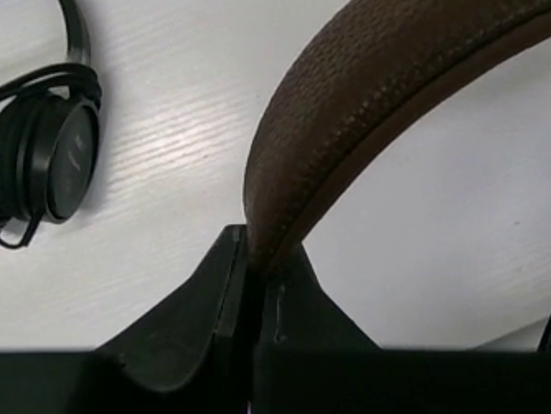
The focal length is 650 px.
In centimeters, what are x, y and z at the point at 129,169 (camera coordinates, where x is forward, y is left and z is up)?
(37.3, 8.3, 2.2)

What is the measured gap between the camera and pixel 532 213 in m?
0.385

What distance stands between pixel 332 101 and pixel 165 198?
0.281 m

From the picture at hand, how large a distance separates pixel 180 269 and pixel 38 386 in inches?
13.72

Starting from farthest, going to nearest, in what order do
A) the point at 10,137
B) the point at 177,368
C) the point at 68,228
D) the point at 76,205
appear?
the point at 68,228 > the point at 76,205 > the point at 10,137 > the point at 177,368

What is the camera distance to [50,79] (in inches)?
12.82

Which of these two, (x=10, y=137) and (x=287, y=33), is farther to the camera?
(x=287, y=33)

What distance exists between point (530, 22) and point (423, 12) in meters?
0.017

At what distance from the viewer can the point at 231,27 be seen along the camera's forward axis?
369 millimetres

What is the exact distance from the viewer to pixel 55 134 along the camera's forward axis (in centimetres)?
31.1

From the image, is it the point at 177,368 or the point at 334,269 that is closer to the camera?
the point at 177,368

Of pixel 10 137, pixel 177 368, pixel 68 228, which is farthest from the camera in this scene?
pixel 68 228

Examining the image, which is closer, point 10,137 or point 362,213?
point 10,137

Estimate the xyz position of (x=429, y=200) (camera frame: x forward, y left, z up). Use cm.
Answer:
(38.2, -9.1, 0.4)

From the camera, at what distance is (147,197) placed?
37.5cm

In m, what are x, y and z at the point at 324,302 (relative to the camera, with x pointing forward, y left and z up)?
(0.100, -0.008, -0.015)

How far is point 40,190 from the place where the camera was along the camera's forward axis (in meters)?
0.311

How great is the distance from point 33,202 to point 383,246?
0.194m

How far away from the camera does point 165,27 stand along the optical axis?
367mm

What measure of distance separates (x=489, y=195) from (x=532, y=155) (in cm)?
3.5

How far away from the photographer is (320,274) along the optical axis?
38.3 cm

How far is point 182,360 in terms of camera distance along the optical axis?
0.078 meters
